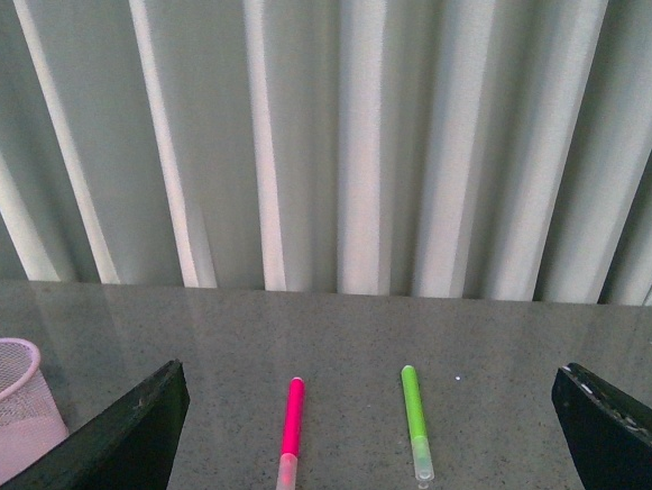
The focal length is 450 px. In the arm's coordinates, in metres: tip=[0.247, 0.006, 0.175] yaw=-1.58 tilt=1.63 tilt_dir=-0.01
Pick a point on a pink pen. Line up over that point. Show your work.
Pink pen: pixel (296, 392)
Going straight down, the gripper lands: below the picture
Gap right in the picture ≈ -0.045 m
Gap up in the picture ≈ 0.270 m
Picture right, in the arm's axes = (cos(yaw), sin(yaw)) = (cos(-1.58), sin(-1.58)) = (-0.009, -1.000)
Picture up, in the arm's axes = (-sin(yaw), cos(yaw)) = (1.000, -0.009)
Move = gap right × picture right + gap up × picture up = -0.045 × (-0.009, -1.000) + 0.270 × (1.000, -0.009) = (0.270, 0.043) m
Goal = tip + move = (0.247, 0.006) + (0.270, 0.043) = (0.517, 0.049) m
Distance to move = √(0.270² + 0.043²) = 0.273 m
Lined up to begin with (within 0.02 m)? 0.273 ≥ 0.02, so no
